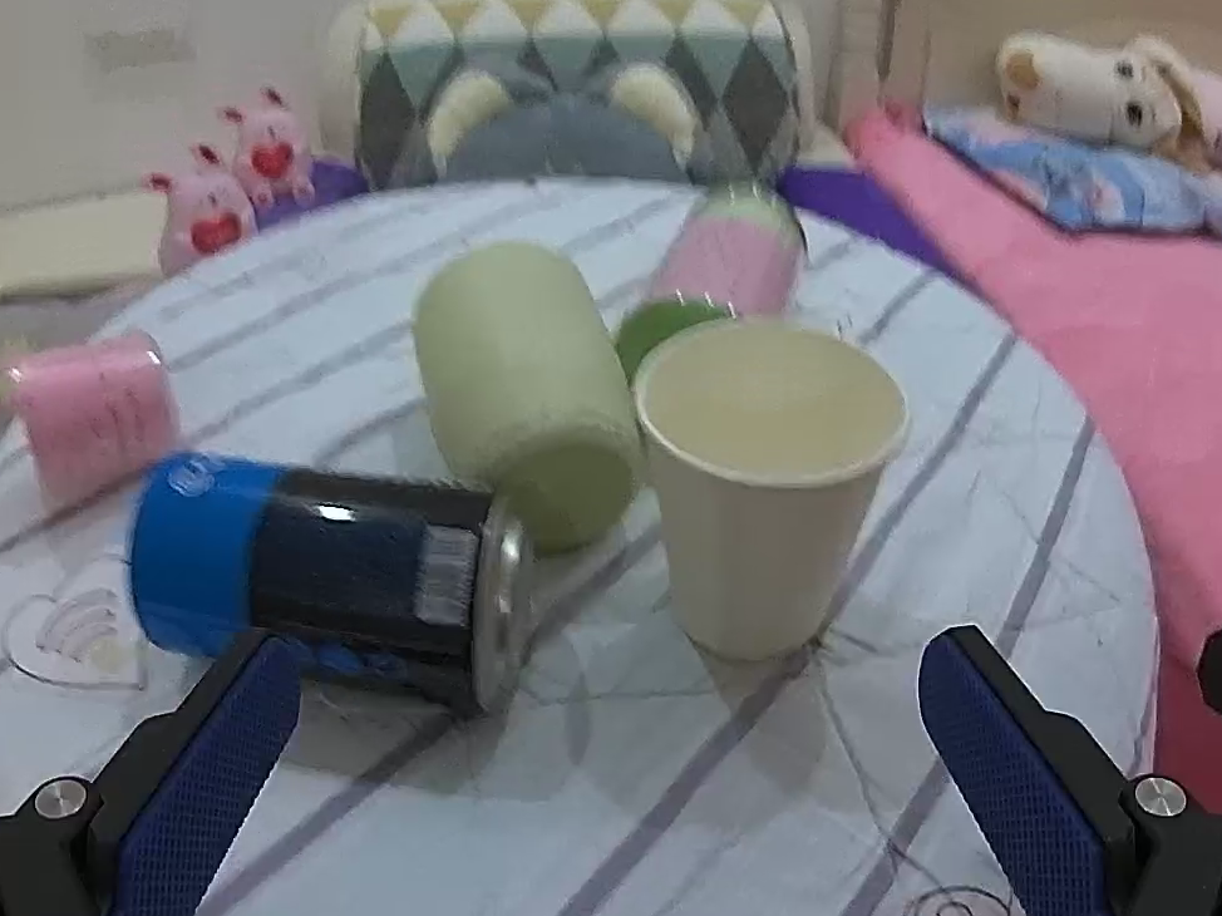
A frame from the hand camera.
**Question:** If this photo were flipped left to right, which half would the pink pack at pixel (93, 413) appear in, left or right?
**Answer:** right

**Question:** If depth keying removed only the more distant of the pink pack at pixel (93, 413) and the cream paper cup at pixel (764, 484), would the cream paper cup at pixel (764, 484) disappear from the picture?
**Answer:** no

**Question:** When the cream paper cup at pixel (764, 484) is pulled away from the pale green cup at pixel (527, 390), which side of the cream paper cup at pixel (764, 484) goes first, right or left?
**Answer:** right

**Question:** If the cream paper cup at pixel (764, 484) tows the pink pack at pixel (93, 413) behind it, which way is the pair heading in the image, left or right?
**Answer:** right

